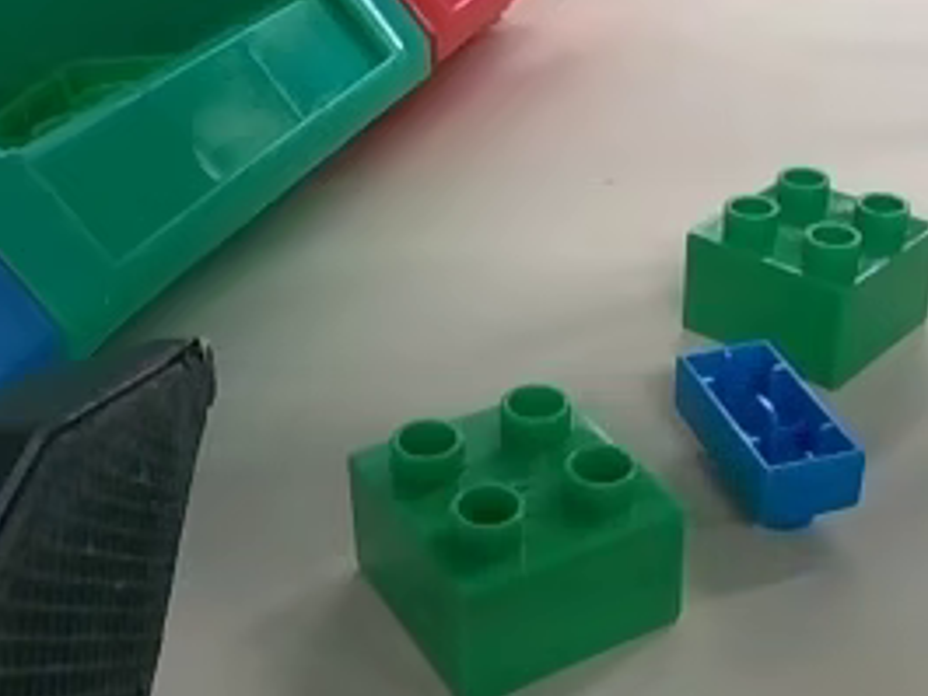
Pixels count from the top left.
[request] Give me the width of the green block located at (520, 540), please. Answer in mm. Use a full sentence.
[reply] The span of the green block located at (520, 540) from edge to edge is 39 millimeters.
